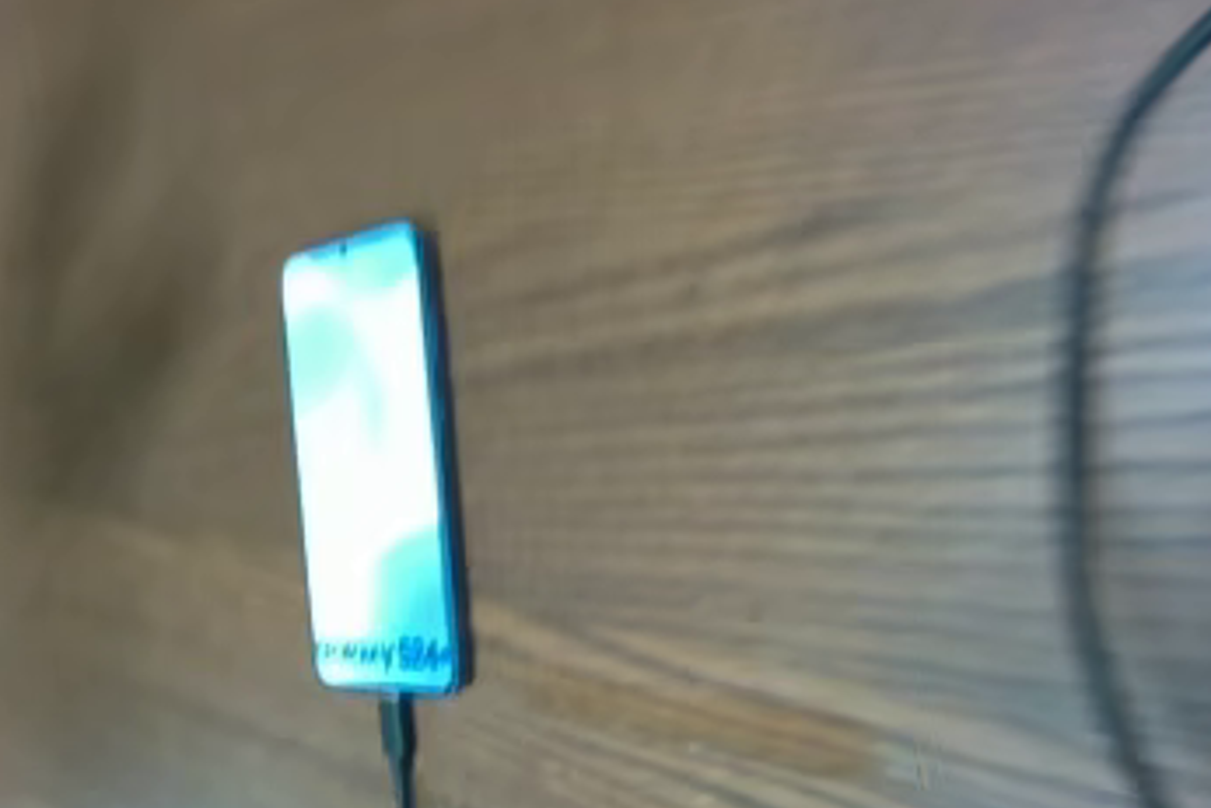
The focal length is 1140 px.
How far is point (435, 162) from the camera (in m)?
0.376
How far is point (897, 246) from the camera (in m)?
0.274
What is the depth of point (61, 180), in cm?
54.6
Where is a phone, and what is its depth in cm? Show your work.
Position in the image: (369, 397)
Edges: (353, 236), (394, 689)
Apparent span = √((394 - 353)² + (689 - 236)²) = 455 px
Physical span ≈ 15.7 cm
Distance = focal length · physical span / apparent span = 1140 · 15.7 / 455 = 39.3 cm
